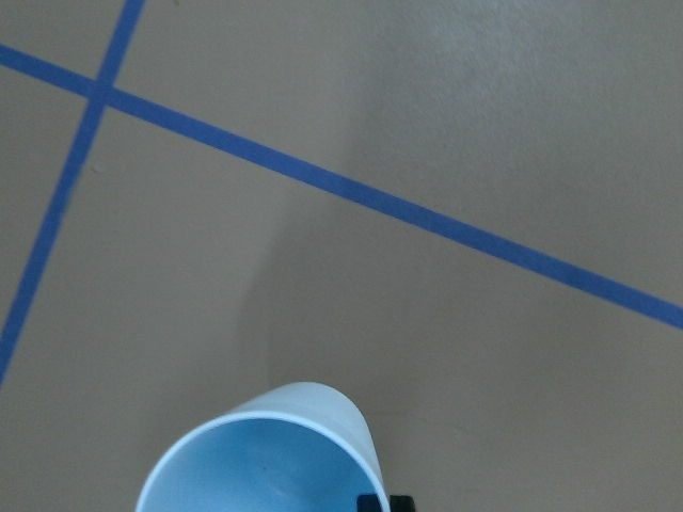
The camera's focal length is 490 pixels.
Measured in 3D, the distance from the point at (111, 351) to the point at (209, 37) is 16.6 centimetres.
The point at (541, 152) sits 24.0 centimetres from the camera.
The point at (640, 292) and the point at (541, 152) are 8.3 centimetres apart.
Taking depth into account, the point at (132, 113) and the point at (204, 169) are 4.6 centimetres apart.
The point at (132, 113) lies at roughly 24.9 centimetres from the camera.
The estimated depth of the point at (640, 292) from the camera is 23.8 centimetres.
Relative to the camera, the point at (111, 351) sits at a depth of 25.0 centimetres.
